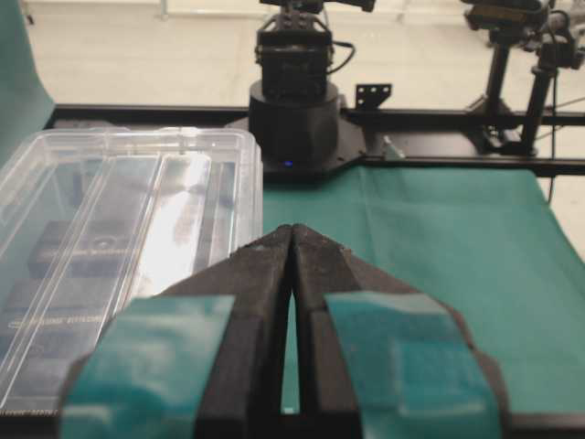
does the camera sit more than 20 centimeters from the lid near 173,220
yes
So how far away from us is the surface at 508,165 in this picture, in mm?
732 millimeters or so.
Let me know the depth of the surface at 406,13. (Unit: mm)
About 3505 millimeters from the camera.
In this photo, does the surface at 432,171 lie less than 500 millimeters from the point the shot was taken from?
no
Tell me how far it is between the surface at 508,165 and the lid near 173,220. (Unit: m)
Approximately 0.457 meters.
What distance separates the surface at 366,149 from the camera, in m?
I'd say 0.750 meters.
